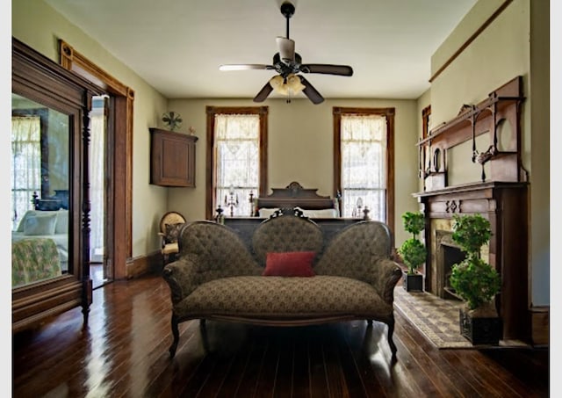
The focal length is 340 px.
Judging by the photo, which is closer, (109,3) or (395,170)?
(109,3)

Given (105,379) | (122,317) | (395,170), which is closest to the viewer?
(105,379)

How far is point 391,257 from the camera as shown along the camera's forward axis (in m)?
2.87

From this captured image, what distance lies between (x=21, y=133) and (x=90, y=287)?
5.13 feet

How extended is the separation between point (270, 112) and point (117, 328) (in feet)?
15.6

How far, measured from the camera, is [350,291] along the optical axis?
2.54 meters

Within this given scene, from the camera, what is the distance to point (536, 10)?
266cm

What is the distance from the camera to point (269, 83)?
13.0ft

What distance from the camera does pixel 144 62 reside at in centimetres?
506

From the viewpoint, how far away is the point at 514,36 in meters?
2.87

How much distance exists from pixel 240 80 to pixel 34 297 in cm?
429

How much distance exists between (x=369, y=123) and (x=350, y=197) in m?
1.49

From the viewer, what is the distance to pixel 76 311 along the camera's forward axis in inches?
141

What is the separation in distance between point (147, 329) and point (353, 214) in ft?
14.3

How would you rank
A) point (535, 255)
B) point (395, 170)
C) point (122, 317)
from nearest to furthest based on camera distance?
point (535, 255) < point (122, 317) < point (395, 170)

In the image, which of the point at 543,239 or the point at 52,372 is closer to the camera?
the point at 52,372

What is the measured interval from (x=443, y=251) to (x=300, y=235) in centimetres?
203

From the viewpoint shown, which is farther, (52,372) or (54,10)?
(54,10)

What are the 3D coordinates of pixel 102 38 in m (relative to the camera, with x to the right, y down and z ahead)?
(-2.27, -2.04, 4.30)

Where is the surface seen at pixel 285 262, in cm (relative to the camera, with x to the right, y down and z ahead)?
(4, 55, 295)

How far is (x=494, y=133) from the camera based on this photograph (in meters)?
2.98

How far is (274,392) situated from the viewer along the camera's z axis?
1.99m

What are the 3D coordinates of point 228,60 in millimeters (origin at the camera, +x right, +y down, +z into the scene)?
(-760, -2018, 4922)
